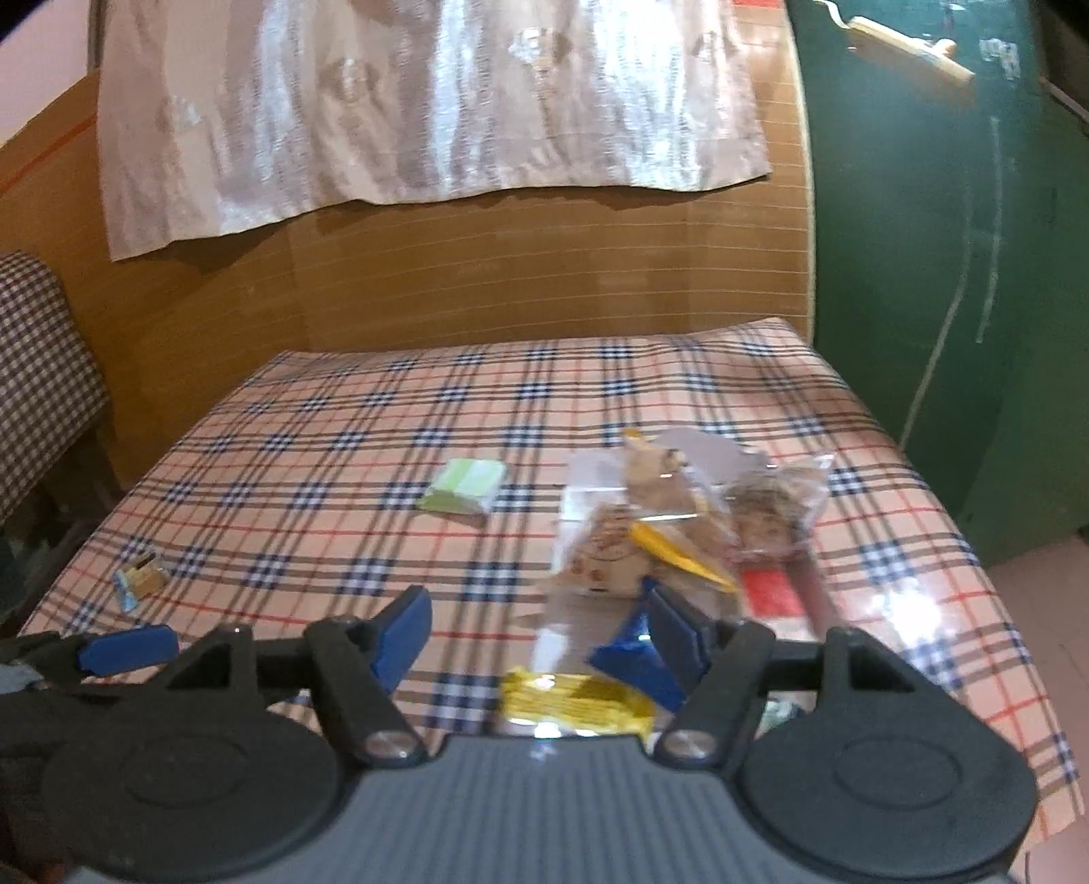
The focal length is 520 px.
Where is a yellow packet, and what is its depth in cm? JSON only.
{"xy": [572, 701], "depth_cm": 24.4}
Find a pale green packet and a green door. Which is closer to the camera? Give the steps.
Pale green packet: at (467, 483), depth ≈ 42.1 cm
Green door: at (953, 273), depth ≈ 48.6 cm
Depths: 42.1 < 48.6
Answer: pale green packet
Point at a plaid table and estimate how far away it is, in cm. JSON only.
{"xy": [341, 545], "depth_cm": 40.0}
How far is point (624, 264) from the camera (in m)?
0.869
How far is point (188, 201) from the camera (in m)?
0.646
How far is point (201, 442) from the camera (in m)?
0.601
